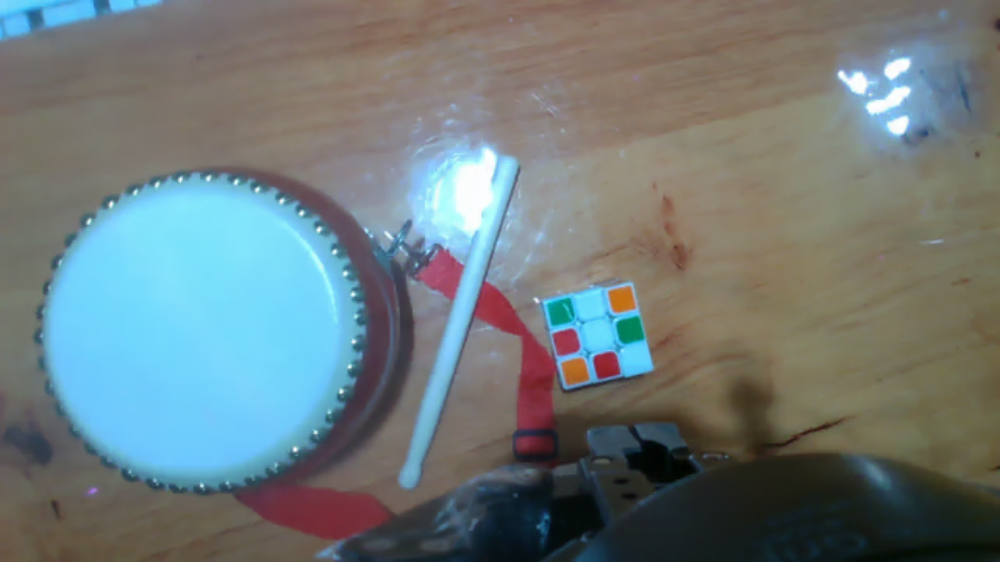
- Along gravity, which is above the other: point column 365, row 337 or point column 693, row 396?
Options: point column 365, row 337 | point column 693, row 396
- point column 365, row 337
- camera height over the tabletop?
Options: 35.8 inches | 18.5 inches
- 18.5 inches
